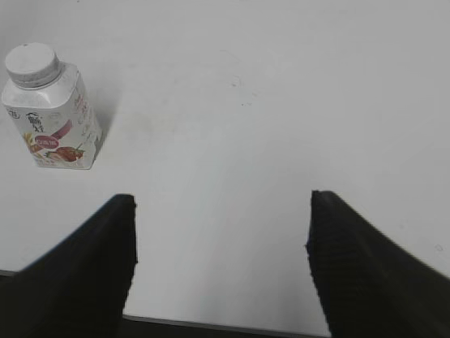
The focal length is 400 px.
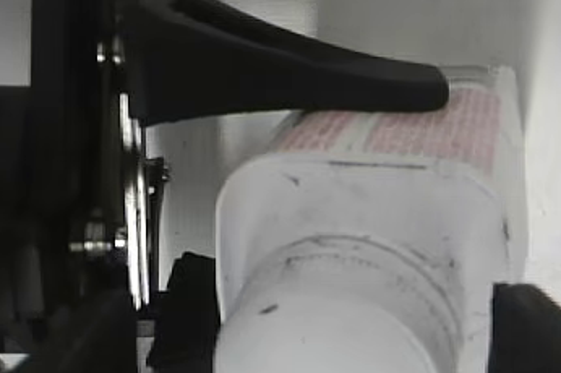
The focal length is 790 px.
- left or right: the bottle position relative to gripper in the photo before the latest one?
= left
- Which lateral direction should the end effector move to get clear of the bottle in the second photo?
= left
